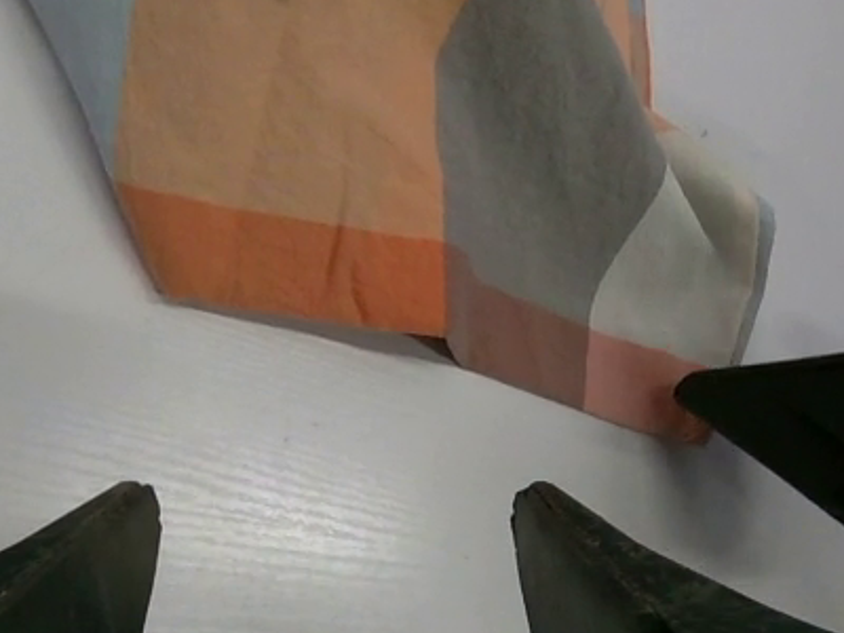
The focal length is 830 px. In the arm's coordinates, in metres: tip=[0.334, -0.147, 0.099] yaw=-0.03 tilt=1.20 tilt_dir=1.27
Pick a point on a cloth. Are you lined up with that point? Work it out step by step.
Cloth: pixel (366, 104)
Spot straight below the gripper: (162, 534)
Error right in the image ≈ 0.052 m
Error up in the image ≈ 0.135 m
Image right, in the arm's axes = (cos(yaw), sin(yaw)) = (cos(-0.03), sin(-0.03)) = (1.000, -0.030)
Image up, in the arm's axes = (-sin(yaw), cos(yaw)) = (0.030, 1.000)
Move = error right · image right + error up · image up = 0.052 · (1.000, -0.030) + 0.135 · (0.030, 1.000) = (0.056, 0.133) m
Target = tip + move = (0.334, -0.147) + (0.056, 0.133) = (0.390, -0.014) m
Length of the move = √(0.056² + 0.133²) = 0.144 m
Lined up (within 0.02 m)? 0.144 ≥ 0.02, so no
